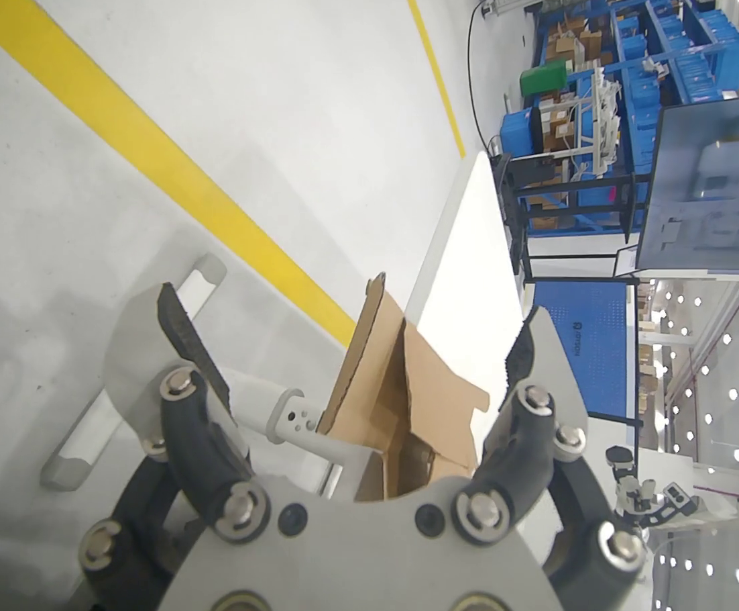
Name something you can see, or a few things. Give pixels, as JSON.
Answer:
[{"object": "carton", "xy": [400, 396]}]

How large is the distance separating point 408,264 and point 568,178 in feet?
6.79

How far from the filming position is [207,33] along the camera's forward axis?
0.66 m

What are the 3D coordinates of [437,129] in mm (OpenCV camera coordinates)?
(370, -953, 1691)

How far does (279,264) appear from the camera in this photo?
87.4 centimetres

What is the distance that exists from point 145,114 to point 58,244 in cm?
29.4

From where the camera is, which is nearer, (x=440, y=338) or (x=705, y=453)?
(x=440, y=338)

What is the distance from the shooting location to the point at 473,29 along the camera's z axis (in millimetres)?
2134

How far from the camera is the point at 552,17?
4.14 metres

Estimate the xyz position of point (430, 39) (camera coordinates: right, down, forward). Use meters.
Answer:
(0.322, -1.384, 1.578)

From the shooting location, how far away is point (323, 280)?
3.361 ft

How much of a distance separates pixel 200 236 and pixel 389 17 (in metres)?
1.28

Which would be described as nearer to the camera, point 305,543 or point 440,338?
point 305,543

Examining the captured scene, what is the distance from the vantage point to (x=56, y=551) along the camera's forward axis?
481 mm

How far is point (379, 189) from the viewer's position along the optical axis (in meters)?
1.26

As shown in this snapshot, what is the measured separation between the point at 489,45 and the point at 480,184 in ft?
10.05

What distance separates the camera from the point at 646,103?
2.71m

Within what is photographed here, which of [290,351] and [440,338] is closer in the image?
[440,338]
